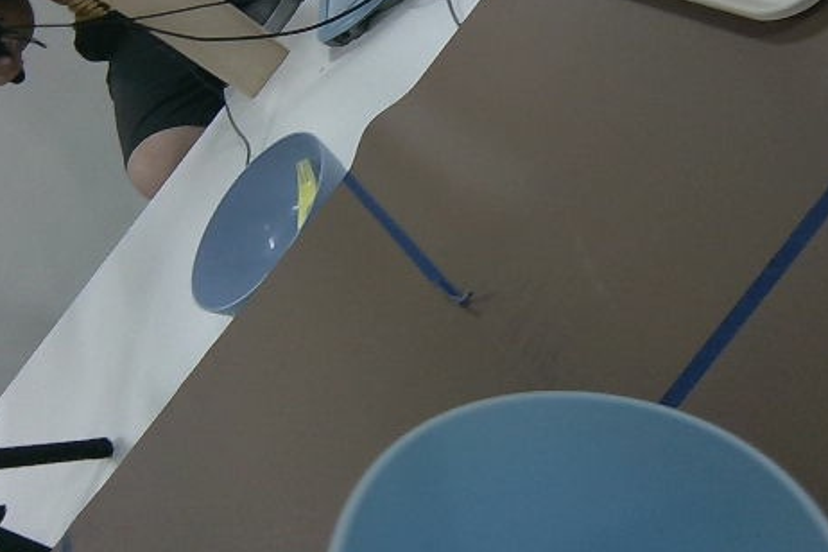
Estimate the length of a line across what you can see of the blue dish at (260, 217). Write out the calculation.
Physical size ~ 19.2 cm
Edge pixels: (195, 299), (319, 141)
Size in the image = sqrt((319 - 195)**2 + (299 - 141)**2) = 201 px
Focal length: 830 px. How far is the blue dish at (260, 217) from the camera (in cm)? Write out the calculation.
Distance = focal length * physical size / size in the image = 830 * 19.2 / 201 = 79.3 cm
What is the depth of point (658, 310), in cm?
41.8
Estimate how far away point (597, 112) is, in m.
0.527
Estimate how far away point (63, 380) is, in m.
1.187
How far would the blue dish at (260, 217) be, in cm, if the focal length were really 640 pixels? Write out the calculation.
Distance = focal length * physical size / size in the image = 640 * 19.2 / 201 = 61.1 cm
